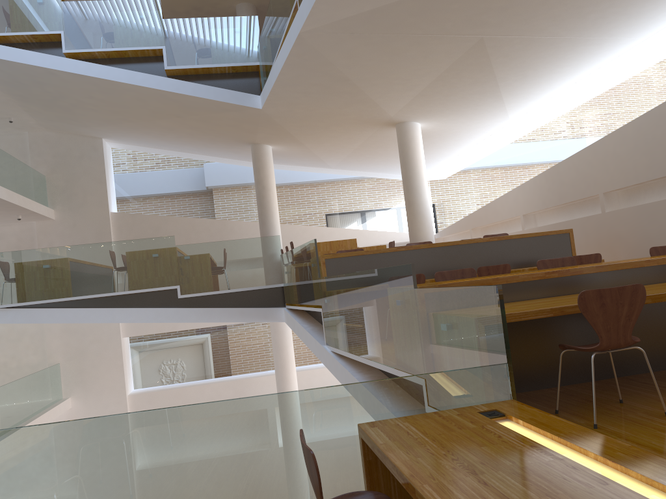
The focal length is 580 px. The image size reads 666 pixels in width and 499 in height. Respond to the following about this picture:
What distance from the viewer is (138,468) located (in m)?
2.58

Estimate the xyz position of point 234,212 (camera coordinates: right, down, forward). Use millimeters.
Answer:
(-2341, -888, 13703)

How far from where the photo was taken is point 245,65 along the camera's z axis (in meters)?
9.24

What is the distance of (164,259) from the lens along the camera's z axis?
8.80 m

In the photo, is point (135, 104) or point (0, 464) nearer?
point (0, 464)

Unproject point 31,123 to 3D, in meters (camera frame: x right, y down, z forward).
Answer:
(-6.38, -2.68, 12.21)

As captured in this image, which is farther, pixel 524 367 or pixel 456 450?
pixel 524 367

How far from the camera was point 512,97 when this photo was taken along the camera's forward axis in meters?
8.51

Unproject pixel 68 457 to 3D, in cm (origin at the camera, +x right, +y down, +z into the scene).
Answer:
(-117, 93, 256)

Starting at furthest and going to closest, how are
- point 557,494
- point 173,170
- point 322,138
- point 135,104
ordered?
point 173,170 → point 322,138 → point 135,104 → point 557,494

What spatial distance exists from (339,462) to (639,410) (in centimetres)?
169

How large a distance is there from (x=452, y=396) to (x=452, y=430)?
1.34ft

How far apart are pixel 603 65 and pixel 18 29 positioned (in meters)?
8.39

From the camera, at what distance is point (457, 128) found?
10.2 metres

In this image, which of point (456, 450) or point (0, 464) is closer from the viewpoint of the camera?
point (456, 450)

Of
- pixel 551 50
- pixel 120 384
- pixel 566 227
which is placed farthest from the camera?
pixel 120 384

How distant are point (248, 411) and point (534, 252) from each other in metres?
5.31

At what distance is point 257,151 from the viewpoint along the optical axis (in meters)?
11.8

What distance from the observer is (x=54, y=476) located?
100 inches

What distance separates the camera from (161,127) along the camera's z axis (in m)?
11.3

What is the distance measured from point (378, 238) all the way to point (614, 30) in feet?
26.8

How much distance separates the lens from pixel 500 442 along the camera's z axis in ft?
6.90

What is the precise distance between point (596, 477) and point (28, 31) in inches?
383
